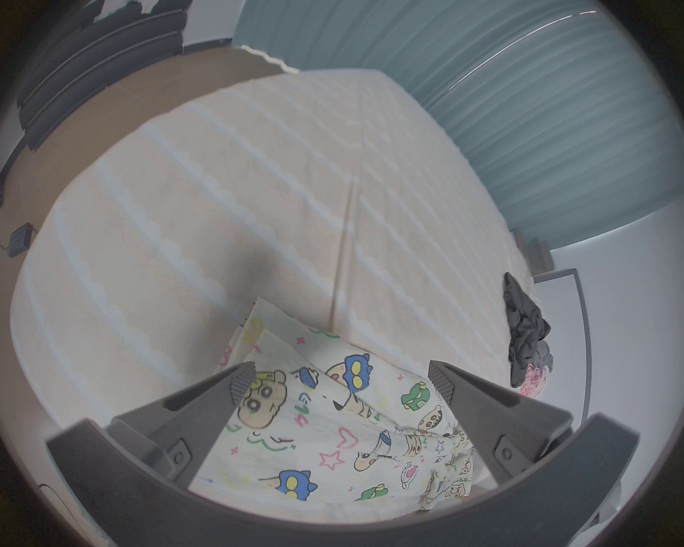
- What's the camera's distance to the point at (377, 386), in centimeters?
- 18.7 centimeters.
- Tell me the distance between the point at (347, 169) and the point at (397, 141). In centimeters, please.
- 25.5 centimeters.
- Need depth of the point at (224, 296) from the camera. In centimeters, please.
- 14.9 centimeters.
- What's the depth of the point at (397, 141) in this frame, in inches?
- 15.8 inches.
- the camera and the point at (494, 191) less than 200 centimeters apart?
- Yep.
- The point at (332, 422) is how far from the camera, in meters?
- 0.136 meters.
